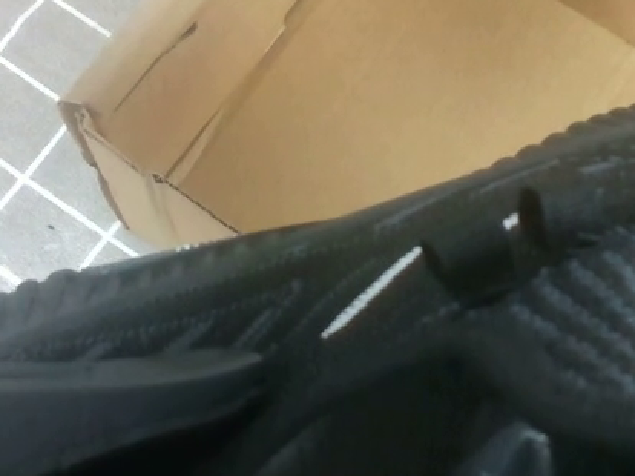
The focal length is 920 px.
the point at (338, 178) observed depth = 41.1 cm.
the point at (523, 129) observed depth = 41.7 cm.
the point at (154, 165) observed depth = 37.8 cm.
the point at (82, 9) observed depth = 43.8 cm.
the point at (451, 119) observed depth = 41.8 cm.
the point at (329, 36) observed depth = 42.8 cm.
